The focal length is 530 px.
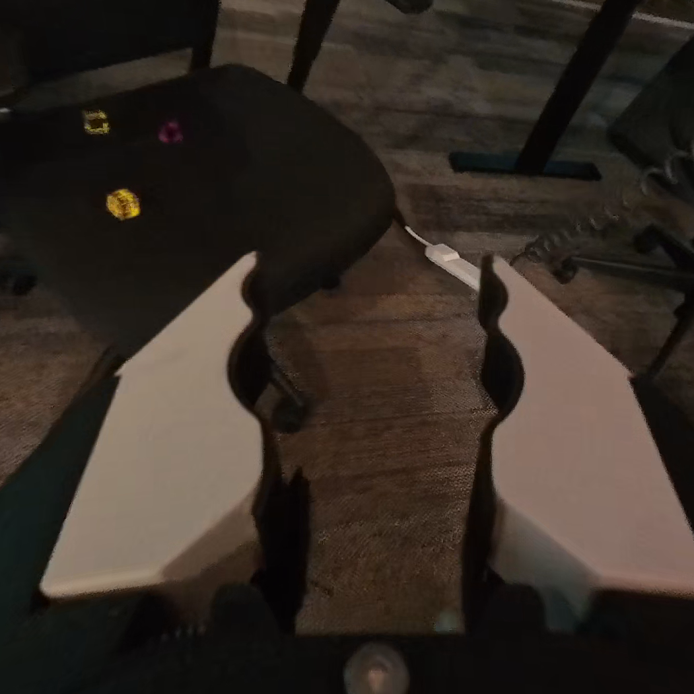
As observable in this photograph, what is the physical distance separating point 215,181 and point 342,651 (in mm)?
770

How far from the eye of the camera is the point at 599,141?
195.3cm

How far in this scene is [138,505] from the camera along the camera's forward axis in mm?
74

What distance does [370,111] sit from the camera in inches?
68.64

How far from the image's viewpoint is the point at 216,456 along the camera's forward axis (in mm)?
80

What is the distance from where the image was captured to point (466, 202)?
1.571m

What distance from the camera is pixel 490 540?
0.255ft

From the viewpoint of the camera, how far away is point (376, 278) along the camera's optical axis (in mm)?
1327

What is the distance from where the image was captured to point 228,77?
2.961 ft

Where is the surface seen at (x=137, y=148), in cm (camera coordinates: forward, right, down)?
(76.4, -29.4, -28.6)

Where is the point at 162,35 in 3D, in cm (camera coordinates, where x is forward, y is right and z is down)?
(87.2, -30.0, -51.9)

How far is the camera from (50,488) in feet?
0.252

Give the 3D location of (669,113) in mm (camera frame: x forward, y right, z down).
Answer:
(1743, 1142, -826)
